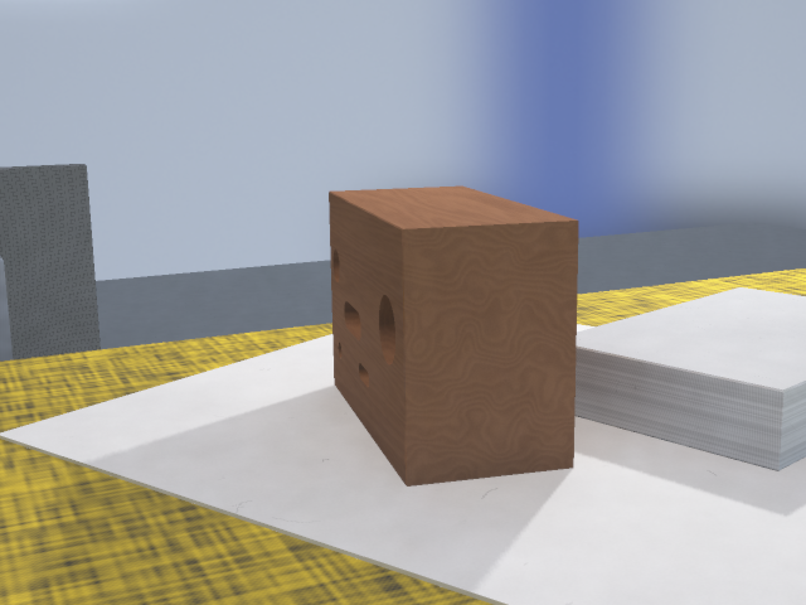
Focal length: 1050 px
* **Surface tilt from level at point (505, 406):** 90°
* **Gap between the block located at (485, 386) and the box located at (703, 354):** 1.9 cm
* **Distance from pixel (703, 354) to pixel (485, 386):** 11.9 cm
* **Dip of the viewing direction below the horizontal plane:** 12°
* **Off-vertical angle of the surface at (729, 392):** 0°
